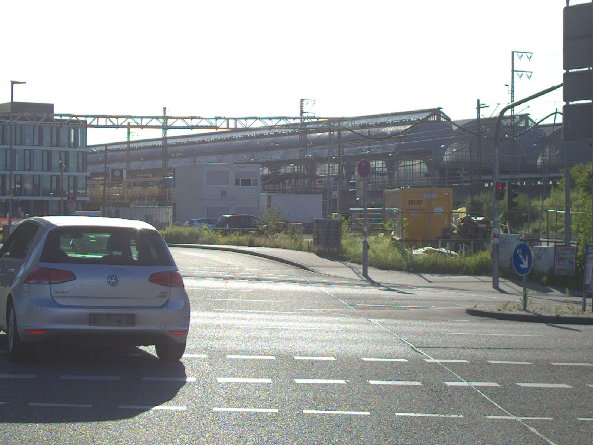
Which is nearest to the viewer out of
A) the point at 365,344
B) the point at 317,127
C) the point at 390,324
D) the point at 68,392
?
the point at 68,392

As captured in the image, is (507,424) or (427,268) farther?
(427,268)

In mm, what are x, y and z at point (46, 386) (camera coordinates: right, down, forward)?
(-2147, 1396, 10890)

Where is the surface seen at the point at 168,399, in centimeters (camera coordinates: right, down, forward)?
(-104, 142, 1031)

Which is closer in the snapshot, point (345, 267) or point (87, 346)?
point (87, 346)

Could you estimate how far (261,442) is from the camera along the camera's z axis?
8463mm

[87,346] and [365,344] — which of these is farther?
[365,344]

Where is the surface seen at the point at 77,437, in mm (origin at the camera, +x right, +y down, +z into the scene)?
(-1468, 1431, 8511)

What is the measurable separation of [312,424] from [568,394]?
3.14 metres

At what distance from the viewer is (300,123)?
52.0m

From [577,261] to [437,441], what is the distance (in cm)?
3053

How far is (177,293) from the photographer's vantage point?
11832mm

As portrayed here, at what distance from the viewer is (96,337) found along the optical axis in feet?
37.7

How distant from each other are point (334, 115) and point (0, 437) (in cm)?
4402

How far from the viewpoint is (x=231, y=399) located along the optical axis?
10.5 m

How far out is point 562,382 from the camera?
1228 cm

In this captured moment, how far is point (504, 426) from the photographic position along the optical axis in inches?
371

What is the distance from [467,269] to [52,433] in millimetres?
34470

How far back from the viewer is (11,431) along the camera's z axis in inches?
336

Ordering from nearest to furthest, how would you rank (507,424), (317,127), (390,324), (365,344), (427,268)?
1. (507,424)
2. (365,344)
3. (390,324)
4. (427,268)
5. (317,127)

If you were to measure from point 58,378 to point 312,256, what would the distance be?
36.2 m

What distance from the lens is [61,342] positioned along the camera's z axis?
37.9 feet

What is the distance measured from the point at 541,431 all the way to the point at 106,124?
140 feet
